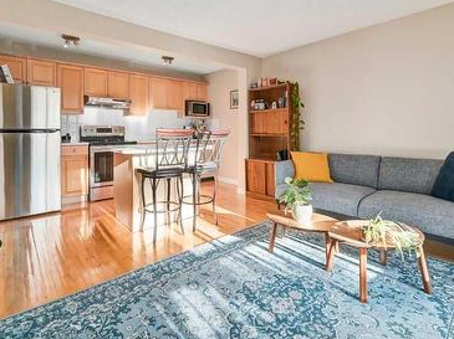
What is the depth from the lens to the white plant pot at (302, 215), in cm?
216.8
